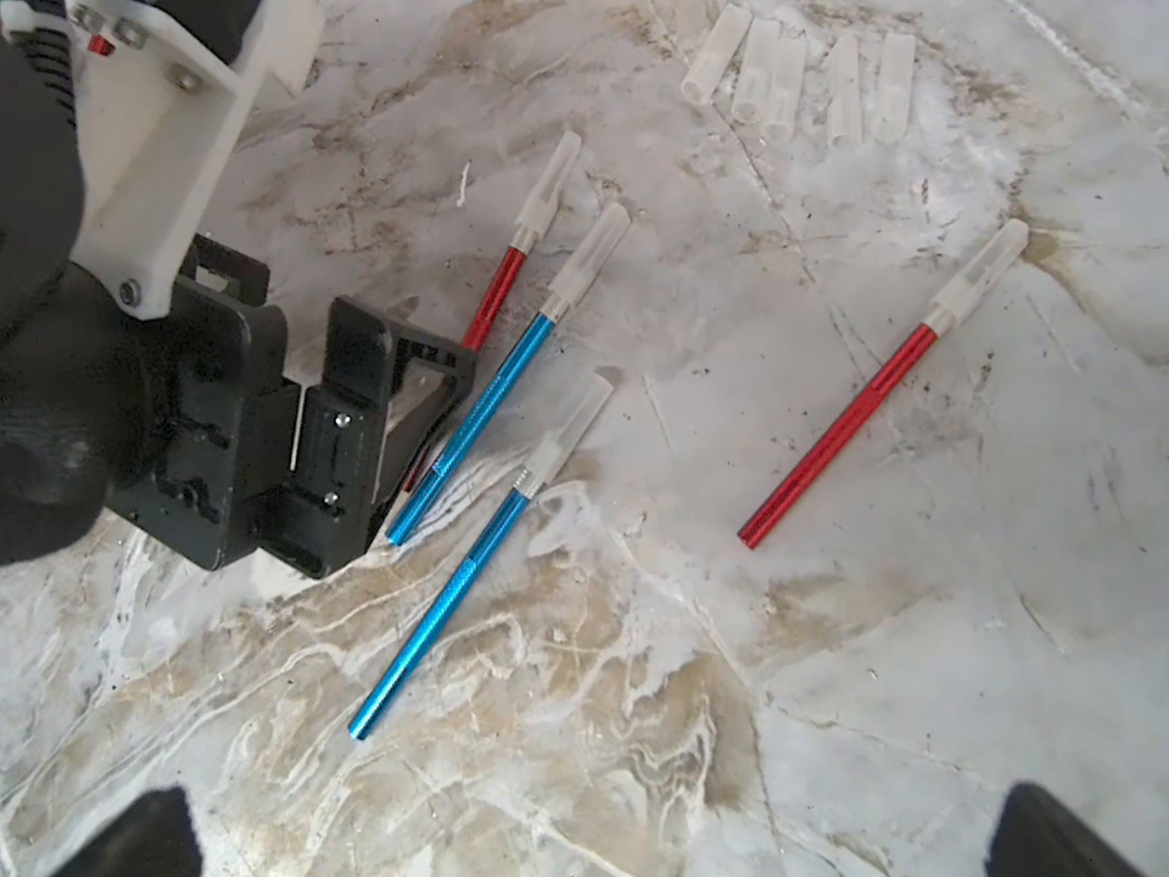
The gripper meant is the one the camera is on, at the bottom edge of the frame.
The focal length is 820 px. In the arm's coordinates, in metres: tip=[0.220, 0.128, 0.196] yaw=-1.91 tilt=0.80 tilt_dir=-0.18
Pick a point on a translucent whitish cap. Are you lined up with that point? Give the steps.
Translucent whitish cap: at (559, 441)
Spot straight below the gripper: (690, 723)
Error right in the picture ~ -0.043 m
Error up in the picture ~ 0.087 m
Picture right, in the arm's axes = (cos(yaw), sin(yaw)) = (cos(-1.91), sin(-1.91)) = (-0.333, -0.943)
Picture up, in the arm's axes = (-sin(yaw), cos(yaw)) = (0.943, -0.333)
Move = error right * picture right + error up * picture up = -0.043 * (-0.333, -0.943) + 0.087 * (0.943, -0.333) = (0.096, 0.012) m
Target = tip + move = (0.220, 0.128) + (0.096, 0.012) = (0.316, 0.140) m
Length of the move = sqrt(0.096**2 + 0.012**2) = 0.097 m
Lined up (within 0.02 m)? 0.097 >= 0.02, so no
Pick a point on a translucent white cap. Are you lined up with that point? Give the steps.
Translucent white cap: at (997, 253)
Spot straight below the gripper: (690, 723)
Error right in the picture ~ 0.112 m
Error up in the picture ~ 0.146 m
Picture right, in the arm's axes = (cos(yaw), sin(yaw)) = (cos(-1.91), sin(-1.91)) = (-0.333, -0.943)
Picture up, in the arm's axes = (-sin(yaw), cos(yaw)) = (0.943, -0.333)
Move = error right * picture right + error up * picture up = 0.112 * (-0.333, -0.943) + 0.146 * (0.943, -0.333) = (0.100, -0.154) m
Target = tip + move = (0.220, 0.128) + (0.100, -0.154) = (0.320, -0.026) m
Length of the move = sqrt(0.100**2 + (-0.154)**2) = 0.184 m
Lined up (within 0.02 m)? 0.184 >= 0.02, so no
